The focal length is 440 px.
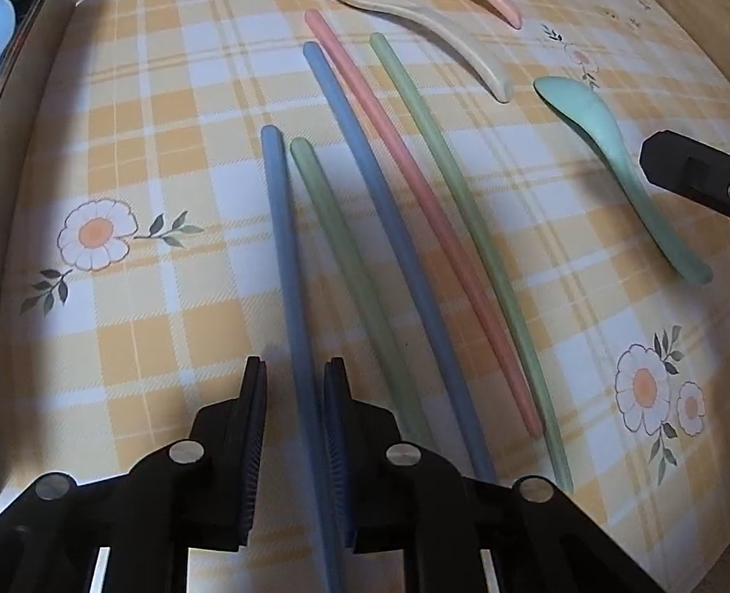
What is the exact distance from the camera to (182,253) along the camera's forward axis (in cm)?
13.9

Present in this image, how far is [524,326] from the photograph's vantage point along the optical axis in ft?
0.51

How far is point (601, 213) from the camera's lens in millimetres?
193

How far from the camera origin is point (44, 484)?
5.9 cm

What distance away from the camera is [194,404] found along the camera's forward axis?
4.80 inches

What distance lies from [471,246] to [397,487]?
0.11 meters

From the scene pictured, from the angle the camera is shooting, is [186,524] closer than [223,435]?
Yes

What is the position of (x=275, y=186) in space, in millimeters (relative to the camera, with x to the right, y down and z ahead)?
(-32, -40, 156)

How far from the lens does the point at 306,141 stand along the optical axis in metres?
0.17

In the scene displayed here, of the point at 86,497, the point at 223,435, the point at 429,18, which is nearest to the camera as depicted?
the point at 86,497

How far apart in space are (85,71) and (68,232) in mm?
95

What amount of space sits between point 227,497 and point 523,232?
0.495 feet

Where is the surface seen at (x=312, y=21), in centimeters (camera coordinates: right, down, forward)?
(-2.3, -14.7, 20.3)

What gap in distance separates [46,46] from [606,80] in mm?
345

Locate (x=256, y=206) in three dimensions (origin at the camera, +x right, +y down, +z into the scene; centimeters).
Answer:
(-3.9, -3.2, 15.2)

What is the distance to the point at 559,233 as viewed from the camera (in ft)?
0.59

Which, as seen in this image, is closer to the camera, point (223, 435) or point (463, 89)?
point (223, 435)

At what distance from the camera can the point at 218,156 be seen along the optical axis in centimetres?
15.7

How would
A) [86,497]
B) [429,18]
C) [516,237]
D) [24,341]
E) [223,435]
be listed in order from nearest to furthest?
[86,497] → [223,435] → [24,341] → [516,237] → [429,18]

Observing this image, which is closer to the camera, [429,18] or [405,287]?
[405,287]

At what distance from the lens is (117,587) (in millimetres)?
44

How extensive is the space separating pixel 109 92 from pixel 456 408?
0.634 ft

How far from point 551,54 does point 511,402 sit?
0.23m
